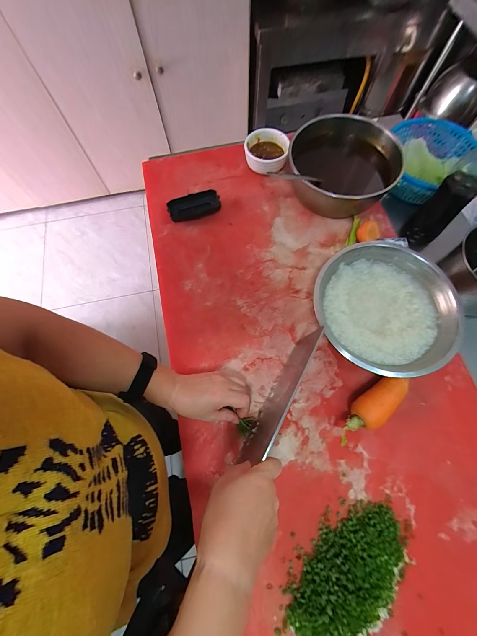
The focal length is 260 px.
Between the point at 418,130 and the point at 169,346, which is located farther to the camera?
the point at 418,130

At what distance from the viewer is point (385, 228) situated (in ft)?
1.823

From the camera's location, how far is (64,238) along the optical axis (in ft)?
4.708

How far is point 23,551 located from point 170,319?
0.368 m

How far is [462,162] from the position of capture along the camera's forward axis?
0.433 meters

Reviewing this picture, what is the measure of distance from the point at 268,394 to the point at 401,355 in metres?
0.221

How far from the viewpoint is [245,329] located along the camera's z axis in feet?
1.566

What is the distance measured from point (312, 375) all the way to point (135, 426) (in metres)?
0.293

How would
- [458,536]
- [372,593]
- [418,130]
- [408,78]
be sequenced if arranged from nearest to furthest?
[372,593] → [458,536] → [418,130] → [408,78]

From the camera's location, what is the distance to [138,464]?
32.9 centimetres

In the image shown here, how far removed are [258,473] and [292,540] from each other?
0.193 meters

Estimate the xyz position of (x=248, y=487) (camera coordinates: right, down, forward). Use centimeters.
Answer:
(1.0, 16.8, 25.5)

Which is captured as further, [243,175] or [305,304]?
[243,175]

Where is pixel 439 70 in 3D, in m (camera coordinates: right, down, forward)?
(0.899, -1.108, 1.156)

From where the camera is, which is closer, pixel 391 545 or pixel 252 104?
pixel 391 545

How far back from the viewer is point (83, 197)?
4.873 feet

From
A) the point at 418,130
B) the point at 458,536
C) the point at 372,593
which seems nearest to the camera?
the point at 372,593

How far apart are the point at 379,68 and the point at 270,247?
1.454 meters

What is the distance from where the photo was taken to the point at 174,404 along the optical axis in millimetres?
377

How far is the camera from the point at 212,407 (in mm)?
372

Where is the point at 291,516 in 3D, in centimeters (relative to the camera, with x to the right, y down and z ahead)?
(7.8, 29.3, 38.1)

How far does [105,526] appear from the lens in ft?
0.661

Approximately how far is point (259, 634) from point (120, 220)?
166.6 cm
